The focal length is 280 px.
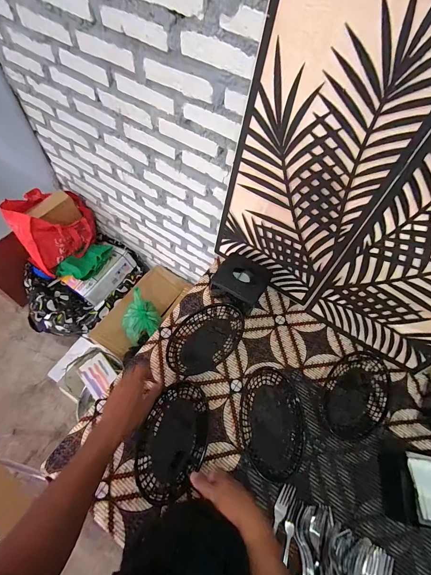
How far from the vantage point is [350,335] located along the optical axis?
2.442 ft

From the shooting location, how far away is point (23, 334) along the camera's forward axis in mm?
1622

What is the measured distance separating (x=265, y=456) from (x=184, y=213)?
0.791 metres

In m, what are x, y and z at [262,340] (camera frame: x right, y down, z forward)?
(0.121, 0.136, 0.729)

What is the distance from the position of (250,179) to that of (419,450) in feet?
2.278

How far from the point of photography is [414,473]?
0.583 metres

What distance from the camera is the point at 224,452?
587 mm

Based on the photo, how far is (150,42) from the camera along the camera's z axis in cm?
61.7

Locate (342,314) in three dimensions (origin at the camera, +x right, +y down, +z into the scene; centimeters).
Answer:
(32.2, 6.9, 72.5)

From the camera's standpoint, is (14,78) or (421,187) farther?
(14,78)

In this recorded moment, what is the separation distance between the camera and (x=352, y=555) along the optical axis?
51.5cm

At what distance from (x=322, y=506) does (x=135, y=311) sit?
92.4cm

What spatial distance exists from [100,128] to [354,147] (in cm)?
84.7

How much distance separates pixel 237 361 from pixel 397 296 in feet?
1.255

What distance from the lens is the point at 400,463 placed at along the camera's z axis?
602 mm

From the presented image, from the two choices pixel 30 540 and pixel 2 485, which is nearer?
pixel 30 540

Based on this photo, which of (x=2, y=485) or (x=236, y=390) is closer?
(x=236, y=390)

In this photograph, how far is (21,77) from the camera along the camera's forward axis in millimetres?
1021

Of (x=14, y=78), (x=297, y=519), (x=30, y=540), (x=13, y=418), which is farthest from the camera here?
(x=13, y=418)

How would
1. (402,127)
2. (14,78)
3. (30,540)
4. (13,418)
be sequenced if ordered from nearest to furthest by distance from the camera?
(30,540)
(402,127)
(14,78)
(13,418)

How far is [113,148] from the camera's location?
0.994 metres

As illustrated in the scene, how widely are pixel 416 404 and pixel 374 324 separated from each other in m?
0.212

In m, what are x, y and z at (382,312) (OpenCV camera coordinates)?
(0.382, 0.057, 0.654)
